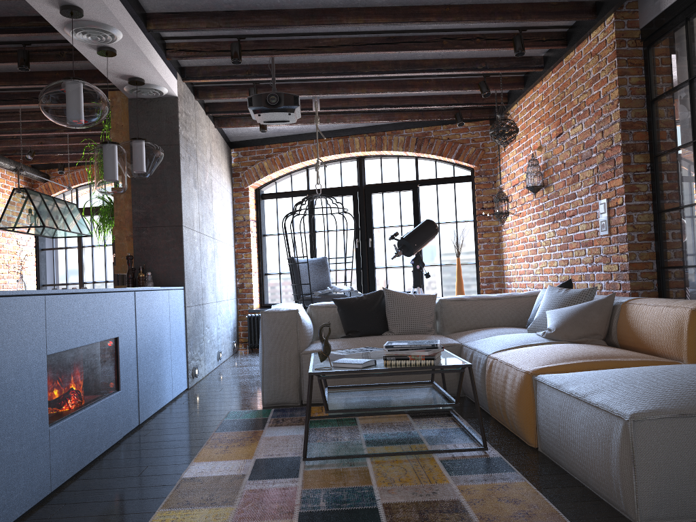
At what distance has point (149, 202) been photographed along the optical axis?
4.95 metres

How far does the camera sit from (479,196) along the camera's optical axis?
7.10m

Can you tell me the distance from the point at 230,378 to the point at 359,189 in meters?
3.28

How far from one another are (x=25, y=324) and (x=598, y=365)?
2.49m

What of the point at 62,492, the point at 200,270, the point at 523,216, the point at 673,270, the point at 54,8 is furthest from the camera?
the point at 523,216

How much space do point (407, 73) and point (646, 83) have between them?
6.38 feet

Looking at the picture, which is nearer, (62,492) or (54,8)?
(62,492)

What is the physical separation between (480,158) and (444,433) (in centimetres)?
459

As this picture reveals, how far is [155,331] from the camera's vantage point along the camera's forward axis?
4.07 m

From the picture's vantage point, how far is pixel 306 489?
7.78ft

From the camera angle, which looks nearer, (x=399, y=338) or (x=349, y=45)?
(x=399, y=338)

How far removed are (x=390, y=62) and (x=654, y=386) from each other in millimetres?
3844

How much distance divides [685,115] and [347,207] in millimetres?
42216

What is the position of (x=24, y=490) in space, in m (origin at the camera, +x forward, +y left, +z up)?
(2.24, 1.20, -0.84)

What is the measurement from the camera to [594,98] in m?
4.47

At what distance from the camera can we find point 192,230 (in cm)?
530

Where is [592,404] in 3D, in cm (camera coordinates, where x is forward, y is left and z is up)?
(218, -88, -50)

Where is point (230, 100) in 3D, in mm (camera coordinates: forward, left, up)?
(6158, 1205, 1682)

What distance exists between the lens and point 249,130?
7400 millimetres

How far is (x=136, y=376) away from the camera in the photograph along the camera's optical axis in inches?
143

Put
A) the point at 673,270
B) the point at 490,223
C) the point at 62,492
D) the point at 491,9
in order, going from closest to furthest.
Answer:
the point at 62,492 → the point at 673,270 → the point at 491,9 → the point at 490,223

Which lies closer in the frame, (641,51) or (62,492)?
(62,492)

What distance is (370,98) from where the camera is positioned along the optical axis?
6272mm
